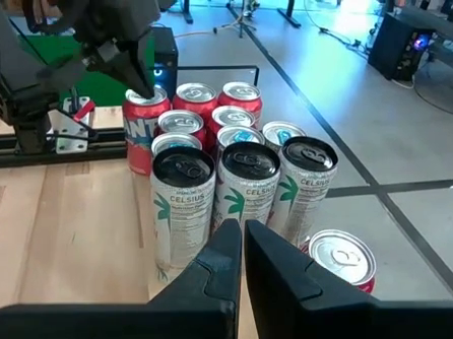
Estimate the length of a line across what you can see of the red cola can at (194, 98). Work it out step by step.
Actual size ≈ 6.1 cm
Opposite edges: (176, 90), (215, 108)
Apparent size = √((215 − 176)² + (108 − 90)²) = 43 px
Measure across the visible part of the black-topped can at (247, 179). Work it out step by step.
Actual size ≈ 7.5 cm
Opposite edges: (244, 221), (251, 142)
Apparent size = √((251 − 244)² + (221 − 142)²) = 79 px
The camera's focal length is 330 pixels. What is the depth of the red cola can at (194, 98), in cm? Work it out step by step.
Depth = focal length × actual size ÷ apparent size = 330 × 6.1 ÷ 43 = 46.8 cm
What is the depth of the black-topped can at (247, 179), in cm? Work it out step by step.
Depth = focal length × actual size ÷ apparent size = 330 × 7.5 ÷ 79 = 31.3 cm
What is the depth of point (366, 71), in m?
3.243
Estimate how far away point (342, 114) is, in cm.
254.7
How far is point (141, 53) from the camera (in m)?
0.382
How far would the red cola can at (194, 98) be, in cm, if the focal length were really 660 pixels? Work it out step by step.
Depth = focal length × actual size ÷ apparent size = 660 × 6.1 ÷ 43 = 93.6 cm
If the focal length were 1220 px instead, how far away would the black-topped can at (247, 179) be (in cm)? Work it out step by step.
Depth = focal length × actual size ÷ apparent size = 1220 × 7.5 ÷ 79 = 115.8 cm
